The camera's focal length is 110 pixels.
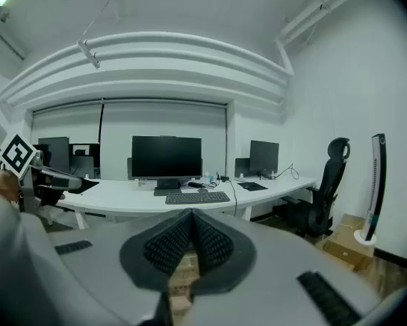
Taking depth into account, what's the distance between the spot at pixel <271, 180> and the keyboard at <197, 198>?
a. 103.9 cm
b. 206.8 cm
a. 103.9 cm

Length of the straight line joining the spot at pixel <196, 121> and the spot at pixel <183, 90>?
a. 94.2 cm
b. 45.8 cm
b. 45.8 cm

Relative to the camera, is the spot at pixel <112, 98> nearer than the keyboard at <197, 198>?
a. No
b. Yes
a. No

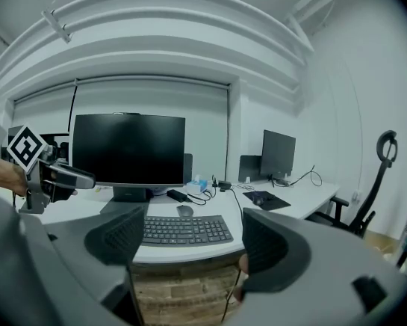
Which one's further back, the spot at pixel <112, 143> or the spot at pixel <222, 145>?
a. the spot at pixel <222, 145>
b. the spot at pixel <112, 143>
a. the spot at pixel <222, 145>

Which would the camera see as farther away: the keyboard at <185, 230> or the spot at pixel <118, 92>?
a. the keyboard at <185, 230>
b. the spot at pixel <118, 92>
b. the spot at pixel <118, 92>

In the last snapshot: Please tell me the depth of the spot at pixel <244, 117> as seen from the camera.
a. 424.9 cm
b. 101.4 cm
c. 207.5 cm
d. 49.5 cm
b. 101.4 cm

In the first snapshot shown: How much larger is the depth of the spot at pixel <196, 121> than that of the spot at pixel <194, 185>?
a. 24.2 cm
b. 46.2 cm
b. 46.2 cm

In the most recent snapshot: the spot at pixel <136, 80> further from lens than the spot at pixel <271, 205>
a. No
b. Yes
b. Yes

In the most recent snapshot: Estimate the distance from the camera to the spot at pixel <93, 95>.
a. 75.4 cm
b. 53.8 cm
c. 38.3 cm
a. 75.4 cm

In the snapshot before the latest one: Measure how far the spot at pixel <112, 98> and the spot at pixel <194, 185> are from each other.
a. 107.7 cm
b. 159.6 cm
b. 159.6 cm

